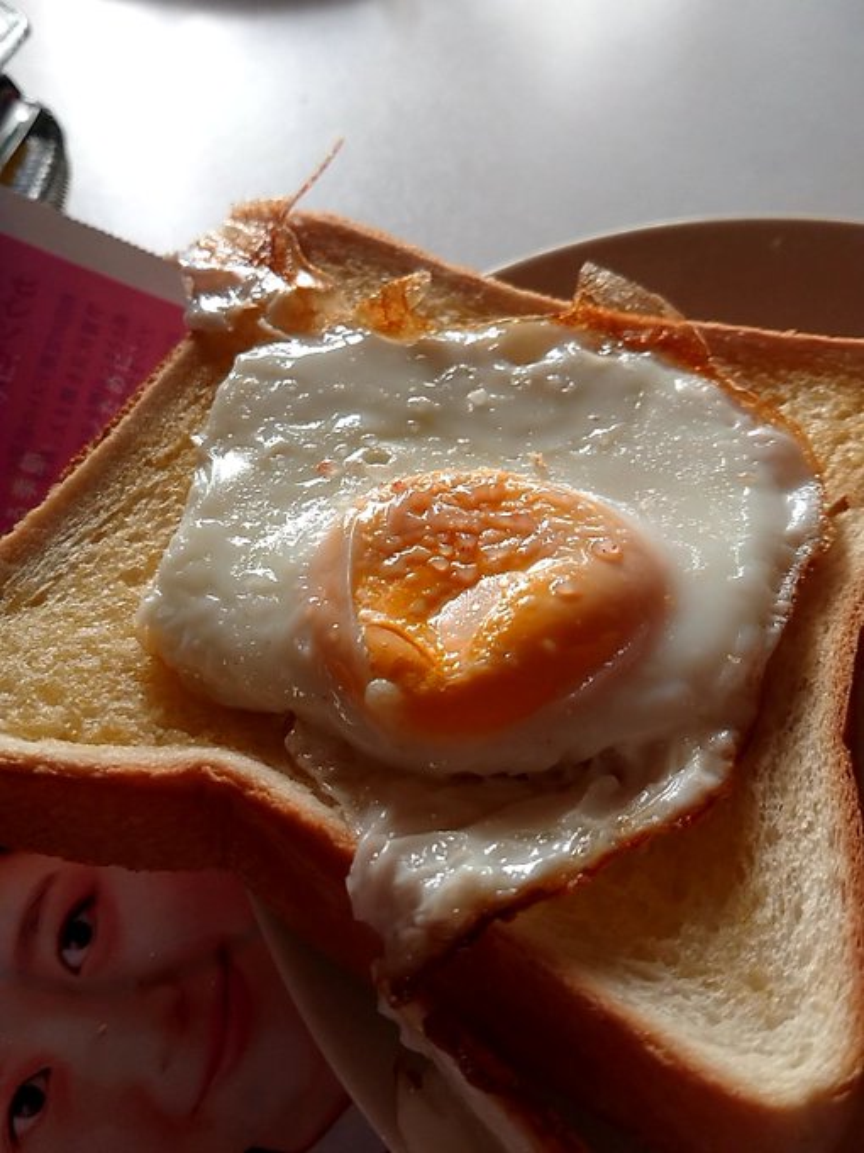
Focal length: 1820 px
How far off is the fried egg from whoever took this picture? Use a full sentence.
The camera sees the fried egg at a depth of 0.237 metres.
camera to the egg yolk at 481,599 distance pls
Use a full sentence.
The distance between the lens and the egg yolk at 481,599 is 0.237 metres.
What's the range from the camera to point 747,675? Use a full sentence.
The range from the camera to point 747,675 is 0.237 metres.
